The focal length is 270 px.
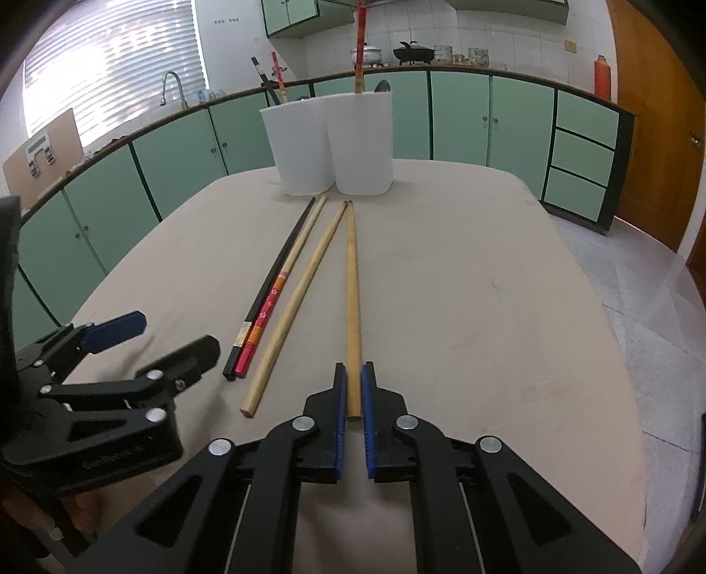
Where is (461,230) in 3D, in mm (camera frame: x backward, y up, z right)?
(-218, 61, 95)

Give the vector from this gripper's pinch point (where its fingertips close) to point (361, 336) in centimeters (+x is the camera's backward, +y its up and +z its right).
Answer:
(-2.2, 1.7, 0.4)

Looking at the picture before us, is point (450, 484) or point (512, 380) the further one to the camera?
point (512, 380)

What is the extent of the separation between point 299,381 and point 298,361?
0.013m

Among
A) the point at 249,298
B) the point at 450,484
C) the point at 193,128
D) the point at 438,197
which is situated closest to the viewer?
the point at 450,484

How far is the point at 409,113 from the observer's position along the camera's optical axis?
4.394ft

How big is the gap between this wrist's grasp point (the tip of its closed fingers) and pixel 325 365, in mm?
19

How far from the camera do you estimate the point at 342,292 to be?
7.07 inches

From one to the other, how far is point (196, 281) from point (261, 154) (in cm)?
165.2

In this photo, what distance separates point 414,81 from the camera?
3.834 feet

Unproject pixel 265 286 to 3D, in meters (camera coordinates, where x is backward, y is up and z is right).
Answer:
(-0.191, 0.011, -0.064)

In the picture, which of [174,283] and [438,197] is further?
[438,197]

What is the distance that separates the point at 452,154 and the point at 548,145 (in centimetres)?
59.7

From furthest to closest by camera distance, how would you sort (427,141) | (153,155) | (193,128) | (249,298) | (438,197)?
(427,141)
(193,128)
(153,155)
(438,197)
(249,298)

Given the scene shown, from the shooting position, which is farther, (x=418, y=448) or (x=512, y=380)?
(x=512, y=380)

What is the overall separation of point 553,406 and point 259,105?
6.228 ft

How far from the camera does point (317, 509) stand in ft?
0.285

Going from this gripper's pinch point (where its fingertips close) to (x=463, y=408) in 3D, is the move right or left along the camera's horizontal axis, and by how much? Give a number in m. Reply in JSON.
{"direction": "right", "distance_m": 0.051}

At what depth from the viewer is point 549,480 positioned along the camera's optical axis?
0.076 metres

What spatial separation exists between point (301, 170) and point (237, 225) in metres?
0.098

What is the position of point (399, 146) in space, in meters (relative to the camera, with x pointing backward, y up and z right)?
(-1.554, 1.007, 0.304)

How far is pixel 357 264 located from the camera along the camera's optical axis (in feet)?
0.643

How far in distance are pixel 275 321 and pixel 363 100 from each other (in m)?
0.219

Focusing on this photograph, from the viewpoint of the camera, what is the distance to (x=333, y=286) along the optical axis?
0.185 m

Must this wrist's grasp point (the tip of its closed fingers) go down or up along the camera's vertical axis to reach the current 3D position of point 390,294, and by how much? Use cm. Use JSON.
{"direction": "up", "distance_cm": 4.1}

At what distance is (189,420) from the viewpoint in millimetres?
120

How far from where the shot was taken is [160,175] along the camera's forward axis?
1048 millimetres
